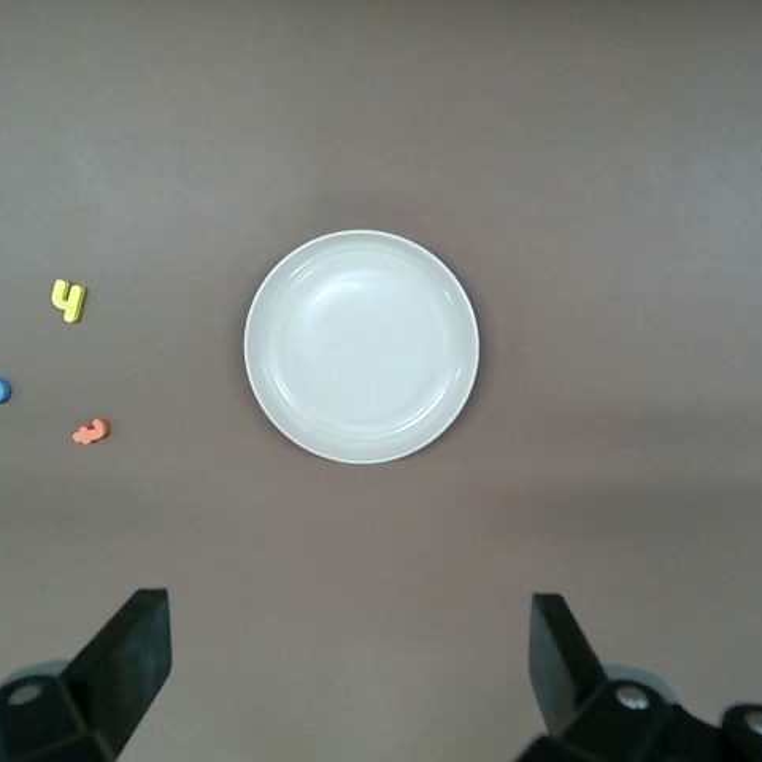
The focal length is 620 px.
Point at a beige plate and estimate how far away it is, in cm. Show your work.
Location: (362, 348)
Opposite edges: (243, 347), (480, 347)
Span in pixels = 480 - 243 = 237 px
Physical span ~ 20.0 cm
Depth = focal length * physical span / span in pixels = 620 * 20.0 / 237 = 52.3 cm
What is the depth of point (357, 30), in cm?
50.1
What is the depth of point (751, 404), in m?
0.543
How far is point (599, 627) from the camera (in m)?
0.578
